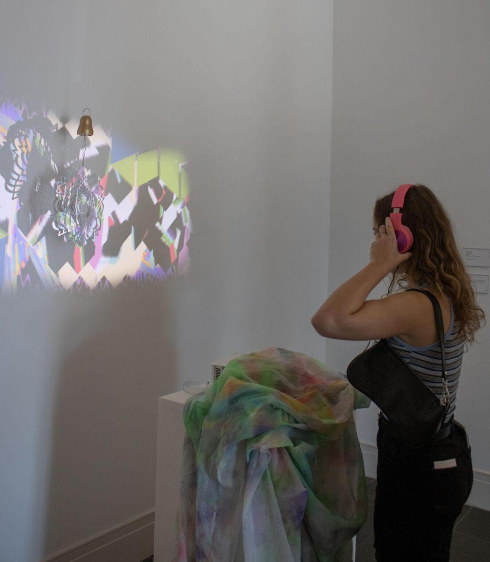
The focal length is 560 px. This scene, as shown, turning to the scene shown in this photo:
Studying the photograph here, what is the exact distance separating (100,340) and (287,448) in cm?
112

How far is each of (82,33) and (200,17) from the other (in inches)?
30.8

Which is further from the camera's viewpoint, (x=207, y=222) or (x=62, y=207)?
(x=207, y=222)

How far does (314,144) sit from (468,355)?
1.66 metres

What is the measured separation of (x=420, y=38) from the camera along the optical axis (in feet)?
11.3

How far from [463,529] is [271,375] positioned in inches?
72.4

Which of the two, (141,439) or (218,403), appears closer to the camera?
(218,403)

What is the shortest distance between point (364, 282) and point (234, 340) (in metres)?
1.71

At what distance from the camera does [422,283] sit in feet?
5.14

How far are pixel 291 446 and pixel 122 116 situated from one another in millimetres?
1623

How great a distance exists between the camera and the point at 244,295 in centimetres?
323

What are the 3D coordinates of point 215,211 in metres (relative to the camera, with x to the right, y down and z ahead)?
(-0.16, -0.37, 3.00)

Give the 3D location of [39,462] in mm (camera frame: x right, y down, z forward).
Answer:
(-819, 721, 2213)

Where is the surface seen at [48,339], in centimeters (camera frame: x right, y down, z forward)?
(-79, 23, 222)

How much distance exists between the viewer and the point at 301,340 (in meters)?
3.67

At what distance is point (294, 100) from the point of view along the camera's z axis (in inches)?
139

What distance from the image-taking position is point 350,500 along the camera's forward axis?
67.7 inches

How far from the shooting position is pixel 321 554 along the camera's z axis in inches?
65.9

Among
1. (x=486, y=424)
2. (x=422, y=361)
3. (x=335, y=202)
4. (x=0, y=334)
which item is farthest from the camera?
(x=335, y=202)

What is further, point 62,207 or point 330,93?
point 330,93

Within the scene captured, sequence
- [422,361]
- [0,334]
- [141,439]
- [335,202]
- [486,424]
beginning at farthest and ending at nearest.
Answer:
1. [335,202]
2. [486,424]
3. [141,439]
4. [0,334]
5. [422,361]

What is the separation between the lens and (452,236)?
1595 mm

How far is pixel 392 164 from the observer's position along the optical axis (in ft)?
11.8
